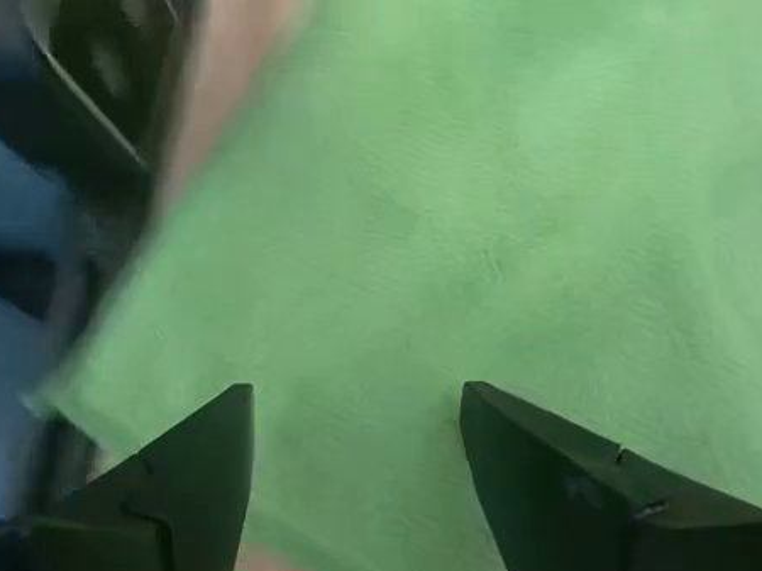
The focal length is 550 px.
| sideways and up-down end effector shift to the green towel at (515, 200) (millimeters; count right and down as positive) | [+38, -34] |
